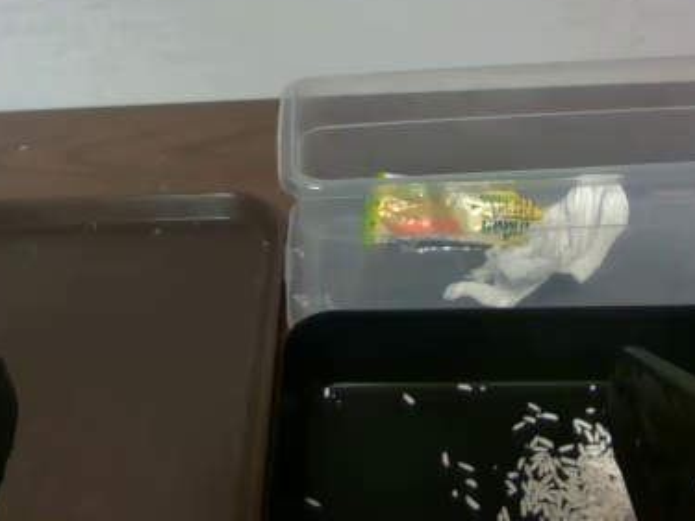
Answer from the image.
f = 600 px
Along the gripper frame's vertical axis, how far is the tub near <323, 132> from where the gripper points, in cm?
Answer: down by 5.8 cm
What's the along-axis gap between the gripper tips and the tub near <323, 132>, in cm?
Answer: approx. 29.2 cm
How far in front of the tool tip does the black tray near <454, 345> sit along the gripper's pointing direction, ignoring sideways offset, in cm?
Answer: approx. 16.1 cm
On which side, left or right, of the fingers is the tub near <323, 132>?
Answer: right
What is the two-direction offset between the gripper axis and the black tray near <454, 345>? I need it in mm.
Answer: right by 75 mm, down by 121 mm
